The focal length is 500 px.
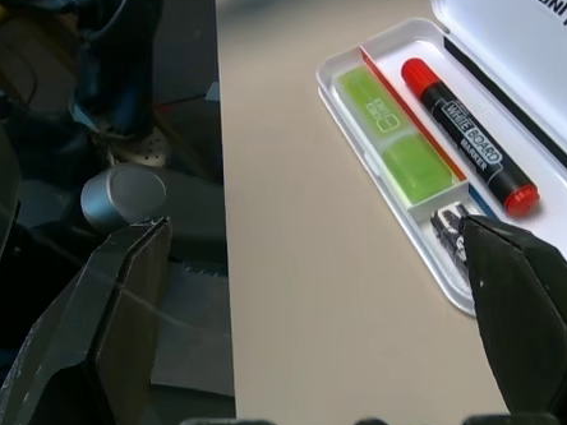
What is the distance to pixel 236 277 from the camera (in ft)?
0.901

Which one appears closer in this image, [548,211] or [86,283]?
[86,283]

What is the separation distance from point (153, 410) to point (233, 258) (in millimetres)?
182

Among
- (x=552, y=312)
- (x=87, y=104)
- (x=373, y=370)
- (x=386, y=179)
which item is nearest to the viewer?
(x=552, y=312)

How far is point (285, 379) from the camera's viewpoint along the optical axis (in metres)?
0.236

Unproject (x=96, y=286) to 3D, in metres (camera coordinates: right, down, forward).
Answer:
(-0.033, 0.013, 0.088)

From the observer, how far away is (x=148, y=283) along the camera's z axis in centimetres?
10.2

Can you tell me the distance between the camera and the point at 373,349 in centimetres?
23.2

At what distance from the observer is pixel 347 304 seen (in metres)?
0.248

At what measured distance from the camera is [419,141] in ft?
0.922

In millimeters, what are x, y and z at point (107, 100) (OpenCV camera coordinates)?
(-328, -210, 931)

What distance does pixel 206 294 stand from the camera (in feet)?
2.749

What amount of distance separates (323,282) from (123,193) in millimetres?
291

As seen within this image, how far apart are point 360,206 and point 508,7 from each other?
5.96 inches

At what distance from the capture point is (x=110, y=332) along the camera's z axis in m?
0.082

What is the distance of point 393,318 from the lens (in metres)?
0.237

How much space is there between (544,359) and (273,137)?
0.256m

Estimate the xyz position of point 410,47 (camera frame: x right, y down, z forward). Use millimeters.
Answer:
(85, -111, 336)

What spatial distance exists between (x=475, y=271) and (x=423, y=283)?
13.3 centimetres

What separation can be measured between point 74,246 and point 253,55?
223 millimetres

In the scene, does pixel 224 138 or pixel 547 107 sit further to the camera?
pixel 224 138

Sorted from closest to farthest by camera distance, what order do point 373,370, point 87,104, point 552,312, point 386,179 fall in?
point 552,312 → point 373,370 → point 386,179 → point 87,104
